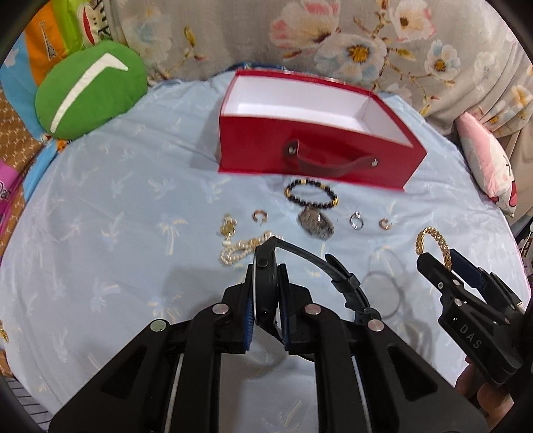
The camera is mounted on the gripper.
<question>Estimate the camera's range to the silver watch at pixel column 315, row 219. Use a full sentence.</question>
<answer>Relative to the camera, the silver watch at pixel column 315, row 219 sits at a depth of 239mm.</answer>
<question>Estimate the camera's range to the open red box at pixel column 316, row 156. Use a full sentence.</question>
<answer>Relative to the camera, the open red box at pixel column 316, row 156 sits at a depth of 267mm.</answer>
<question>Estimate the camera's range to the black watch at pixel column 265, row 282. Use a full sentence.</question>
<answer>Relative to the camera, the black watch at pixel column 265, row 282 sits at a depth of 101mm.</answer>
